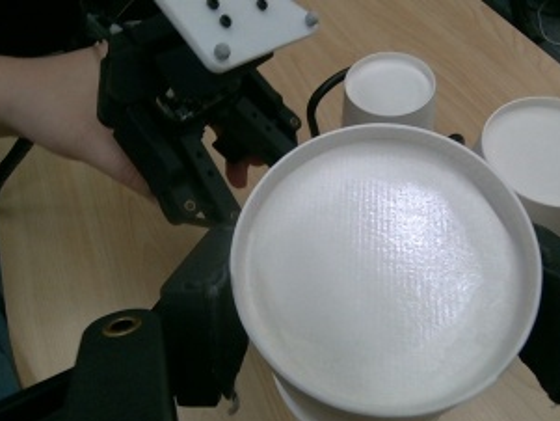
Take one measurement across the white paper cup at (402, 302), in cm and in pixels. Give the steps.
True span ≈ 5.7 cm
Edges: (300, 147), (467, 399)
Apparent span = sqrt((467 - 300)^2 + (399 - 147)^2) = 302 px
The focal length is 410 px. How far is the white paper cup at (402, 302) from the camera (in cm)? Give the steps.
Depth = focal length * true span / apparent span = 410 * 5.7 / 302 = 7.7 cm
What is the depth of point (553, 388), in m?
0.07
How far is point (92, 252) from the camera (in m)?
0.37
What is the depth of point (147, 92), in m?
0.18
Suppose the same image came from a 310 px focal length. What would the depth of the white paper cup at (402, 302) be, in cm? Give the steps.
Depth = focal length * true span / apparent span = 310 * 5.7 / 302 = 5.9 cm
